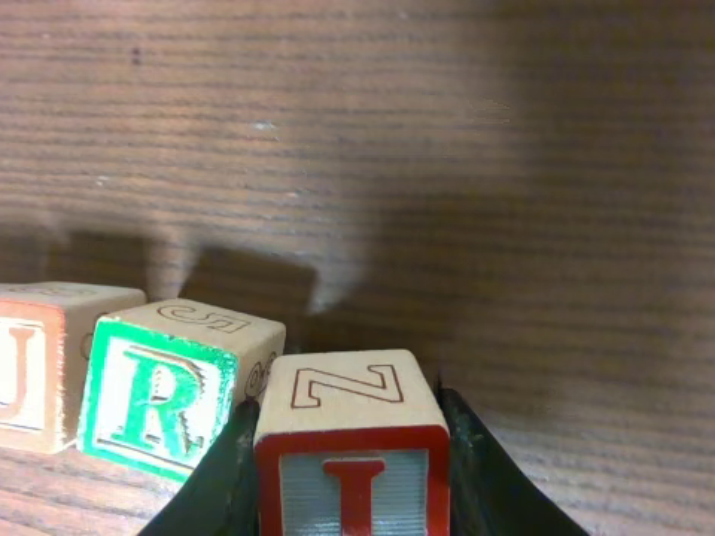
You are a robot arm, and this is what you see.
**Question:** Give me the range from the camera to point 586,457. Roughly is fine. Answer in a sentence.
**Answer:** Point 586,457 lies at roughly 0.11 m from the camera.

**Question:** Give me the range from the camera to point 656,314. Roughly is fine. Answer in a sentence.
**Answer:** Point 656,314 lies at roughly 0.11 m from the camera.

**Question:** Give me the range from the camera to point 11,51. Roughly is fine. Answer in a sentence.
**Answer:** Point 11,51 lies at roughly 0.12 m from the camera.

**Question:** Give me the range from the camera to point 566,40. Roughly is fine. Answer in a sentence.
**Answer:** Point 566,40 lies at roughly 0.10 m from the camera.

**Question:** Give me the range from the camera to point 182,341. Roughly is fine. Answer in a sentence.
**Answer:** Point 182,341 lies at roughly 0.09 m from the camera.

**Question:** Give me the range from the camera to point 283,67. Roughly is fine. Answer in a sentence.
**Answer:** Point 283,67 lies at roughly 0.11 m from the camera.

